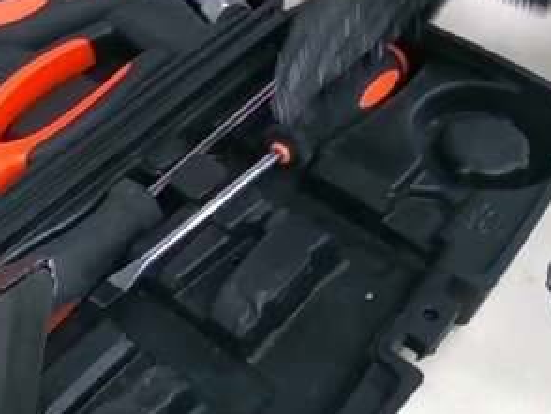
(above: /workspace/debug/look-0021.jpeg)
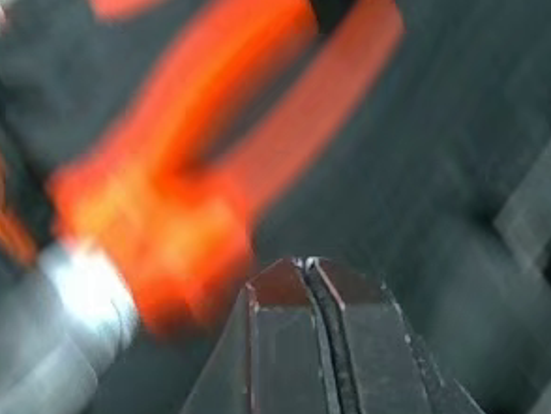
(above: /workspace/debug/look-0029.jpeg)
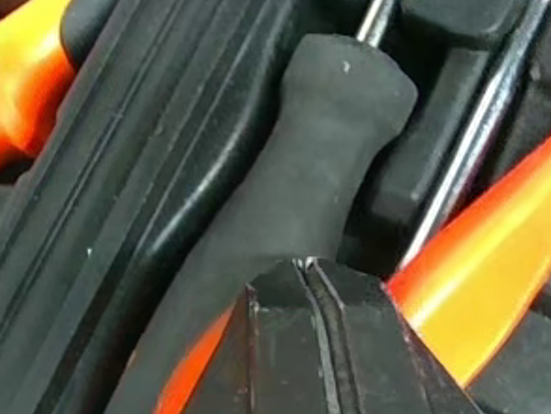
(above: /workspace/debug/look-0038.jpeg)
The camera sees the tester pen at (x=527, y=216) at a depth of 10 cm.
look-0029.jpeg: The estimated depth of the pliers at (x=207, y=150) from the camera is 17 cm.
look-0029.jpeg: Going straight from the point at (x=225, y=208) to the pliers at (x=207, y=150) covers 2 cm.
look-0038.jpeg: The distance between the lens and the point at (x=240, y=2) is 12 cm.
